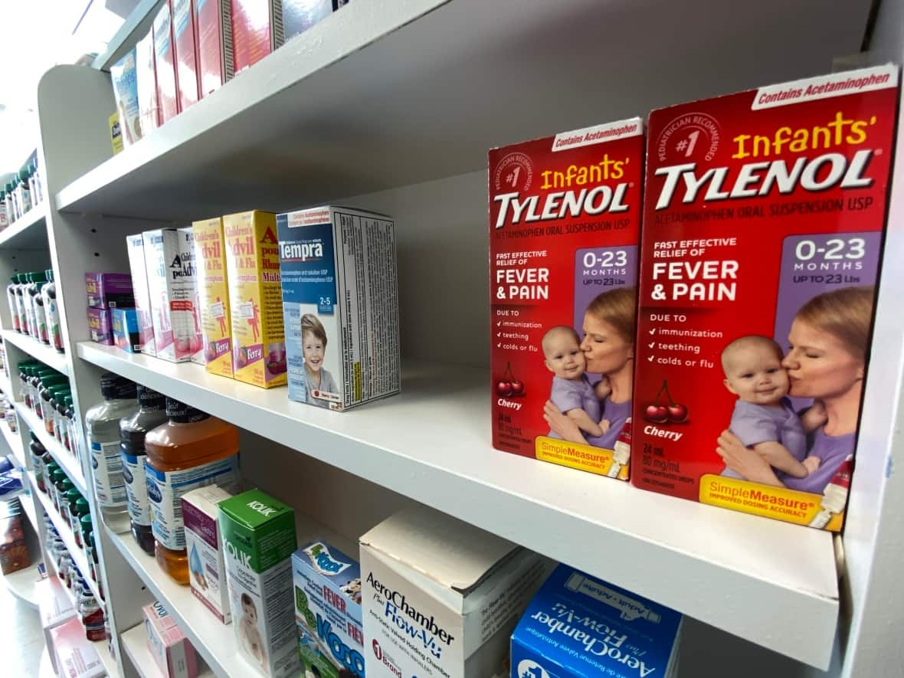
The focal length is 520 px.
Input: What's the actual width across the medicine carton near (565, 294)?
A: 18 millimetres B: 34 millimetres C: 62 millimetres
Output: C: 62 millimetres
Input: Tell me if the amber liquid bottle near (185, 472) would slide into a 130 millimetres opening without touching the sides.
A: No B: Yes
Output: B: Yes
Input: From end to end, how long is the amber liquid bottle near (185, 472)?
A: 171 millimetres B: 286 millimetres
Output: A: 171 millimetres
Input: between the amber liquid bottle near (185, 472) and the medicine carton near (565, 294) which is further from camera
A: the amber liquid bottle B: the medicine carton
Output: A: the amber liquid bottle
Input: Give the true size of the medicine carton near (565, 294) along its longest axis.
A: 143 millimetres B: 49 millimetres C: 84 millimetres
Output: A: 143 millimetres
